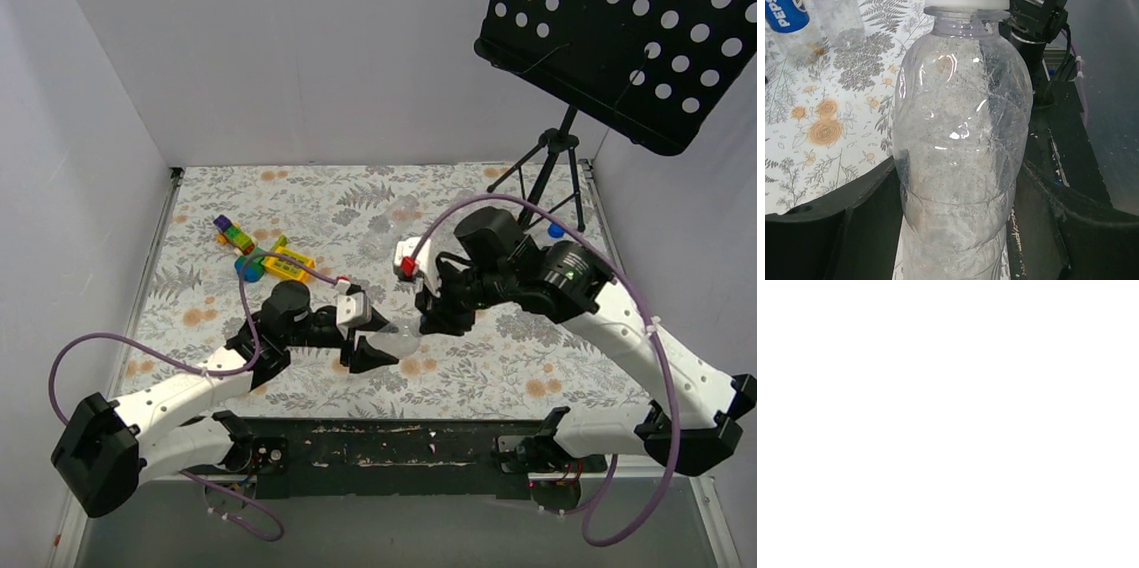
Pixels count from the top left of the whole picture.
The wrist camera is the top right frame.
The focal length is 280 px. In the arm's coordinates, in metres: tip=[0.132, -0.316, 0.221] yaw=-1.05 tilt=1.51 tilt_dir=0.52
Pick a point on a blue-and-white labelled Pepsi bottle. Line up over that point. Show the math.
Blue-and-white labelled Pepsi bottle: pixel (774, 0)
Where the gripper would land: (960, 159)
Error right in the image ≈ -0.242 m
Error up in the image ≈ 0.264 m
Image right, in the arm's axes = (cos(yaw), sin(yaw)) = (cos(-1.05), sin(-1.05)) = (0.498, -0.867)
Image up, in the arm's axes = (-sin(yaw), cos(yaw)) = (0.867, 0.498)
Move = error right * image right + error up * image up = -0.242 * (0.498, -0.867) + 0.264 * (0.867, 0.498) = (0.108, 0.341) m
Goal = tip + move = (0.132, -0.316) + (0.108, 0.341) = (0.240, 0.025) m
Length of the move = sqrt(0.108^2 + 0.341^2) = 0.358 m
Lined up before moving (within 0.02 m)? 0.358 >= 0.02, so no
